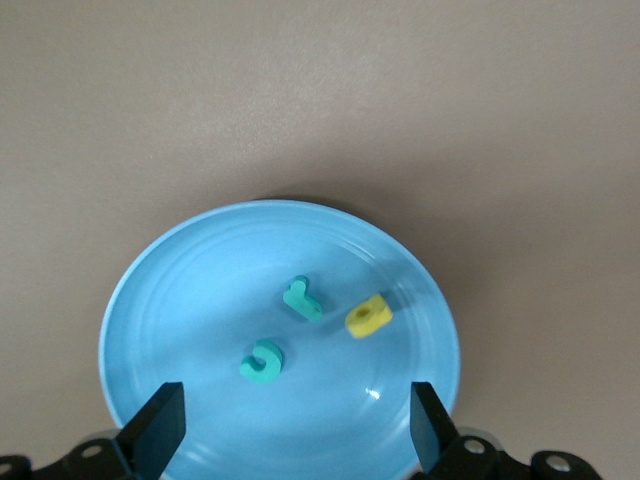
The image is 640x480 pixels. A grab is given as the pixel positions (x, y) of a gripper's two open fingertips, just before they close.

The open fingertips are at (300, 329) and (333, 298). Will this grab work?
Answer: Yes

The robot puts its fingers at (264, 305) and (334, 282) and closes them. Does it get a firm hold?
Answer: Yes

